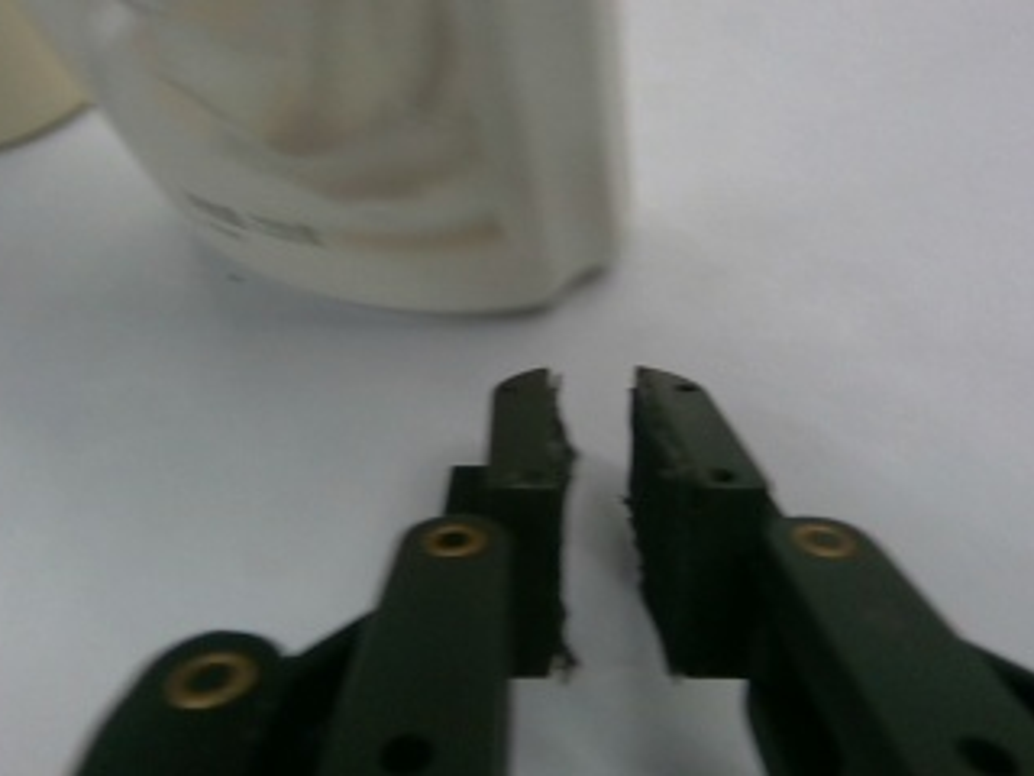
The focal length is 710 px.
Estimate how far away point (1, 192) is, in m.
0.171
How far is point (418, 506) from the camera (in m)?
0.124
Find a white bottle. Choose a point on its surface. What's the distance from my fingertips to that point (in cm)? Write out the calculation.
Where the fingertips would meet: at (587, 428), depth ≈ 11.2 cm
White bottle: at (373, 137), depth ≈ 10.0 cm
Forward = object depth − fingertip depth = 10.0 − 11.2 = -1.2 cm
Right of the fingertips ≈ -3.1 cm
Down from the fingertips ≈ -4.2 cm
Straight-line distance = √(forward² + right² + down²) = √((-1.2)² + (-3.1)² + (-4.2)²) = 5.4 cm
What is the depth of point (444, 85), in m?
0.092
